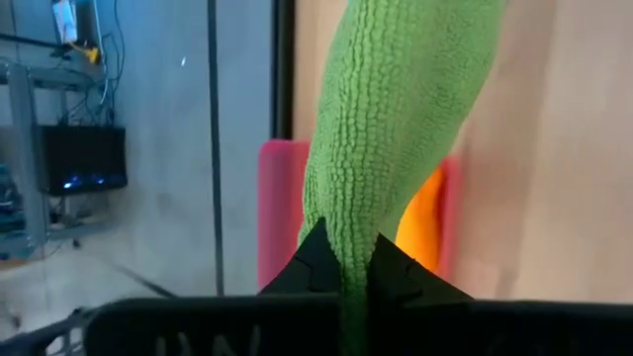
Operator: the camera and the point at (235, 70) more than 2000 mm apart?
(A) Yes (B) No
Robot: B
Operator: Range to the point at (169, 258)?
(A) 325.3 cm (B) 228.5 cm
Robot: B
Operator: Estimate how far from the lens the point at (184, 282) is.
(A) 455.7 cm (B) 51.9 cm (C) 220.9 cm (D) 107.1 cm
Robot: C
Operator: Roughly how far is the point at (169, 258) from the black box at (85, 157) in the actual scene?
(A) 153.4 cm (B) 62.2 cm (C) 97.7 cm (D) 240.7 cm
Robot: C
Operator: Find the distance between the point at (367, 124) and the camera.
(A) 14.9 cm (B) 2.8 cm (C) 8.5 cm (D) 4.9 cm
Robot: C
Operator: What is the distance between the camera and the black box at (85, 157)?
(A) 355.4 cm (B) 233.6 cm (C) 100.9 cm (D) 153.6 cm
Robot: B
